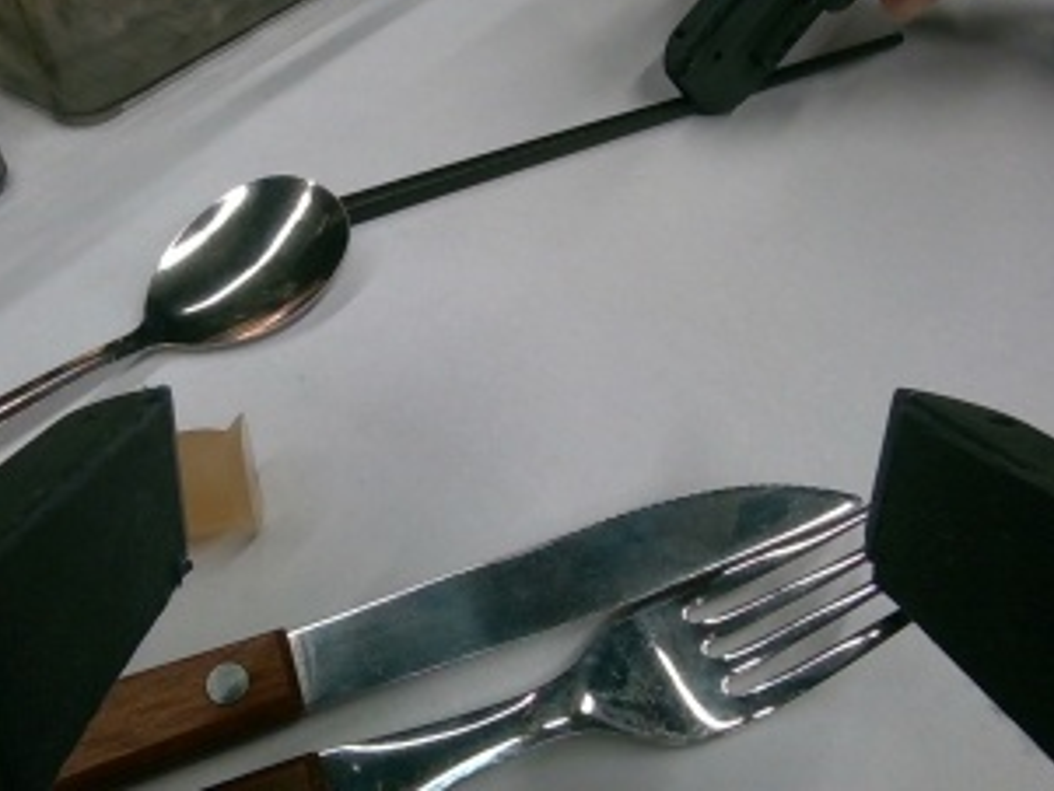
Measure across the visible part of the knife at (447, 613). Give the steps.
True span ≈ 1.2 cm
Edges: (436, 583), (462, 655)
Apparent span = √((462 - 436)² + (655 - 583)²) = 77 px
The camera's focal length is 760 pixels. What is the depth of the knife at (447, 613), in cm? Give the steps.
Depth = focal length · true span / apparent span = 760 · 1.2 / 77 = 11.8 cm
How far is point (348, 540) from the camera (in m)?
0.137
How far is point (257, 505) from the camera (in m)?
0.137
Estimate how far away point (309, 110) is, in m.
0.222
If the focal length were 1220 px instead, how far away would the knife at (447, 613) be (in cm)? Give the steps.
Depth = focal length · true span / apparent span = 1220 · 1.2 / 77 = 19.0 cm
